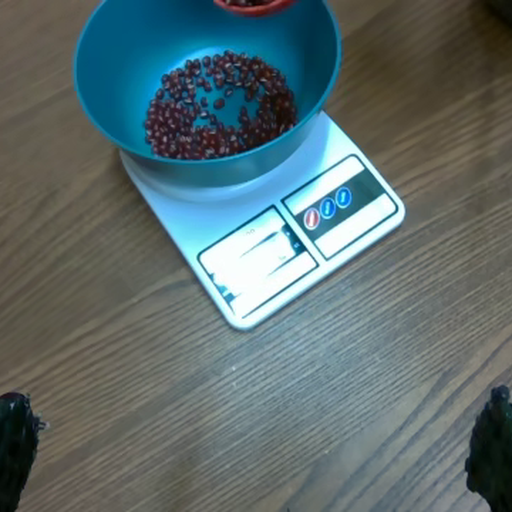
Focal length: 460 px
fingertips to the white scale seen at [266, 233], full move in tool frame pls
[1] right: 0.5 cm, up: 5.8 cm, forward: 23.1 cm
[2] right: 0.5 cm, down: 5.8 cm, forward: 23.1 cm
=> 2
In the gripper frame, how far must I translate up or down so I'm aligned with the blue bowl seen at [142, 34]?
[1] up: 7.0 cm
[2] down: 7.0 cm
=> 1
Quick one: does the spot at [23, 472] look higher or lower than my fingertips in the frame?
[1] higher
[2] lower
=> 2
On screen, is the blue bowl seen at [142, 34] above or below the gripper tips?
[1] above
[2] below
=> 1
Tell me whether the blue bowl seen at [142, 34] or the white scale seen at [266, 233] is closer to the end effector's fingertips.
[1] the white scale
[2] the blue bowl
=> 1
